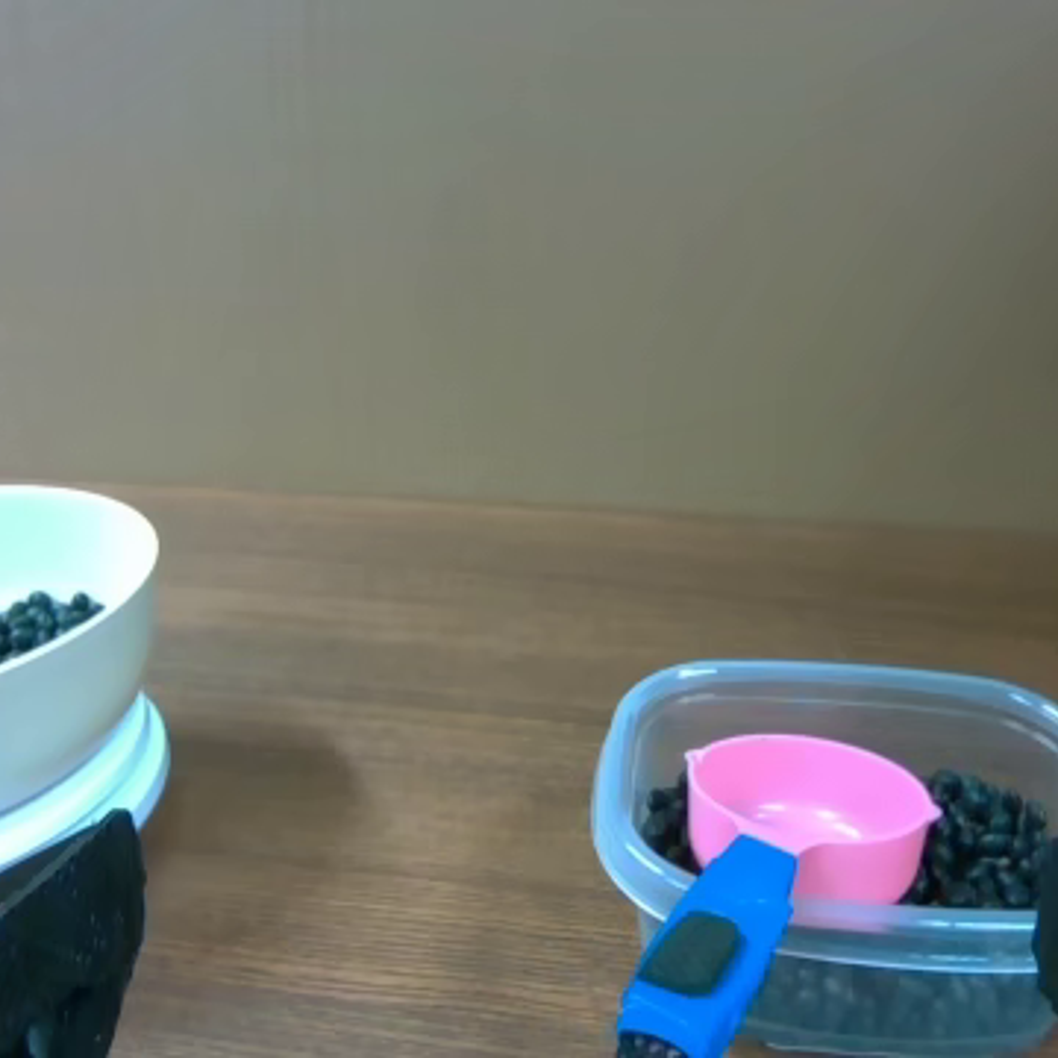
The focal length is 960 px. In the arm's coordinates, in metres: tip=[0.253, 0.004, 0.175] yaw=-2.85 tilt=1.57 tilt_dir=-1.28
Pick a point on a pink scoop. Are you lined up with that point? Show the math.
Pink scoop: at (797, 792)
Spot straight below the gripper: below the image
Error right in the image ≈ 0.068 m
Error up in the image ≈ 0.183 m
Image right, in the arm's axes = (cos(yaw), sin(yaw)) = (cos(-2.85), sin(-2.85)) = (-0.958, -0.287)
Image up, in the arm's axes = (-sin(yaw), cos(yaw)) = (0.287, -0.958)
Move = error right × image right + error up × image up = 0.068 × (-0.958, -0.287) + 0.183 × (0.287, -0.958) = (-0.013, -0.195) m
Target = tip + move = (0.253, 0.004) + (-0.013, -0.195) = (0.240, -0.191) m
Distance to move = √((-0.013)² + (-0.195)²) = 0.195 m
Lined up (within 0.02 m)? 0.195 ≥ 0.02, so no
